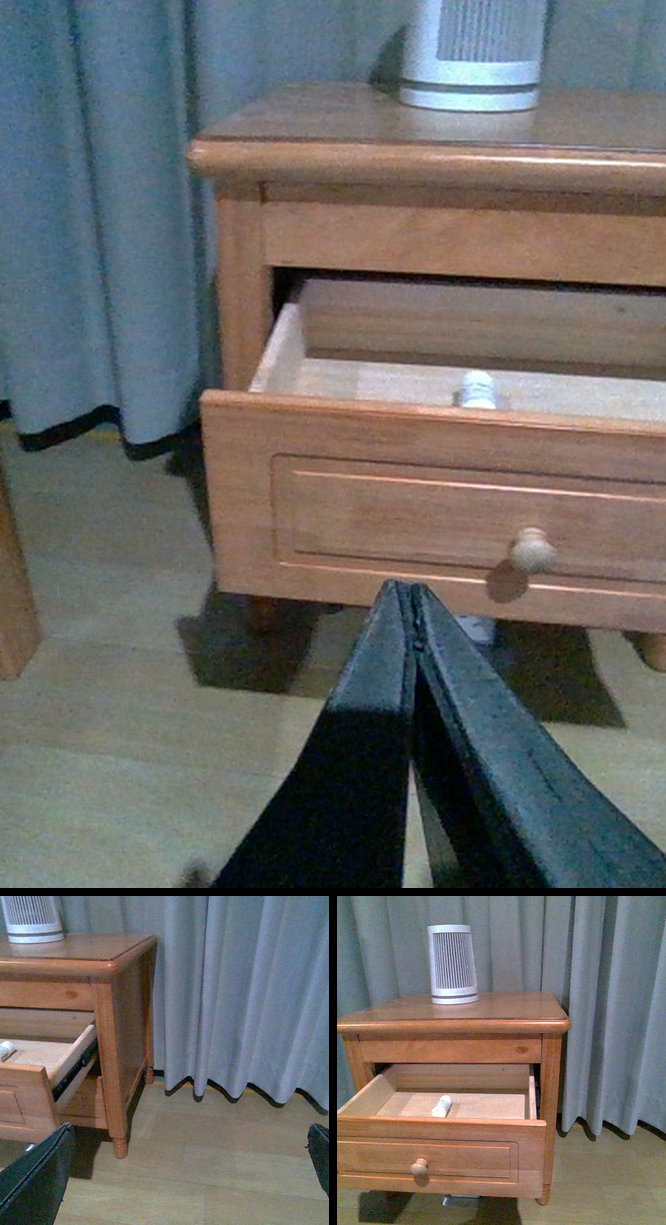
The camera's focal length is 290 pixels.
lateral correction for the nightstand at (x=109, y=965) - Left.
forward gripper travel left to the nightstand at (x=109, y=965) - 0.42 meters.
